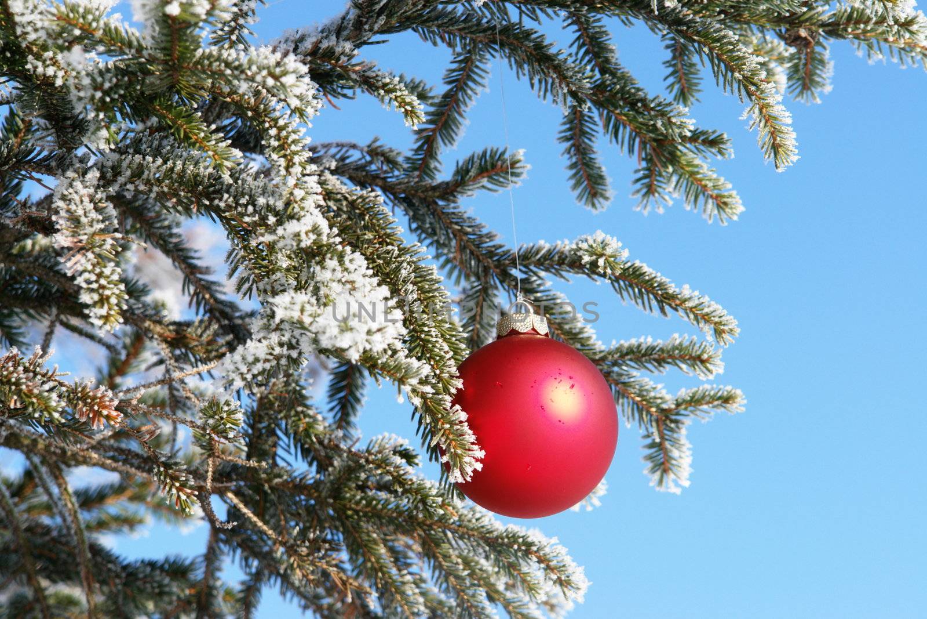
How far does the hanging string located at (508, 157) lie from the point of view of this shot? Roughly is fine. Tell me briefly.
Answer:
Depth: 463 millimetres.
Find the depth of the spot at pixel (365, 235). Roughly is fine. Tell me briefly.
Answer:
It's about 404 millimetres away.
camera to the spot at pixel (486, 285) longer than camera to the spot at pixel (252, 274)? Reply YES or NO.
Answer:
YES
From this vantage point, how far off is the red christmas ornament located at (535, 422)? Roughly is fine. Tell me briefly.
Answer:
Maybe 391 millimetres.
What depth does the camera see the spot at pixel (111, 55) at? Roughly is fine. Tell me briefly.
Answer:
Roughly 345 millimetres.
how far away is the hanging string located at (508, 157) from the red christmas ornament located at (535, 422)
Roughly is fine. Tell me briefly.
Answer:
The distance is about 122 millimetres.
